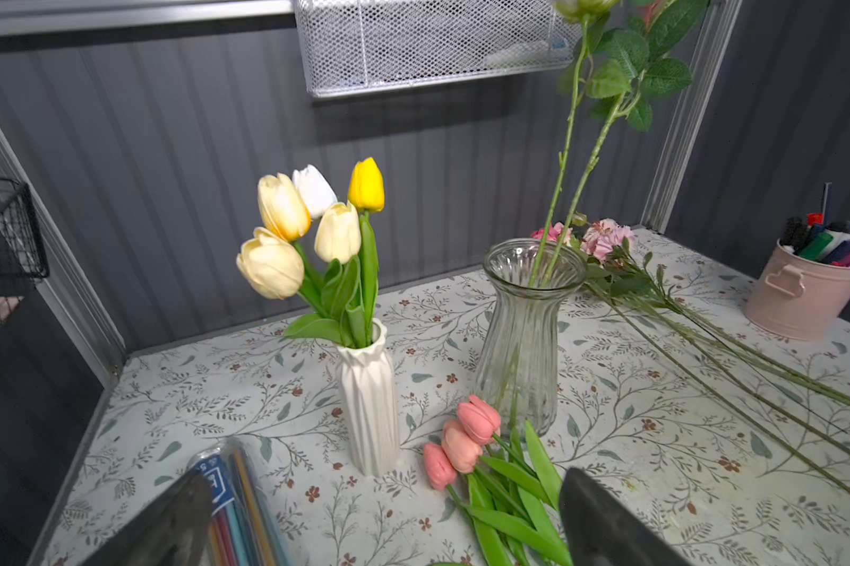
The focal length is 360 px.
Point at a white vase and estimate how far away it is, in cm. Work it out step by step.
Pixel: (366, 365)
Opposite edges: (341, 401), (396, 395)
Apparent size = sqrt((396 - 341)**2 + (401 - 395)**2) = 55 px
Real size ~ 5.5 cm
Distance from the camera = focal length * real size / apparent size = 360 * 5.5 / 55 = 36.0 cm
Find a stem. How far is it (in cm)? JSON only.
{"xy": [574, 104], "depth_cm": 35.8}
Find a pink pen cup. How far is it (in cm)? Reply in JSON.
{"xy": [801, 294], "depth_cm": 49.8}
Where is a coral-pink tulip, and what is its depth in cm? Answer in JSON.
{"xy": [440, 471], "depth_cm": 38.4}
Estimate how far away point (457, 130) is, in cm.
63.2
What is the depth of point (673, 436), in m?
0.425
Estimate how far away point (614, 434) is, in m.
0.435
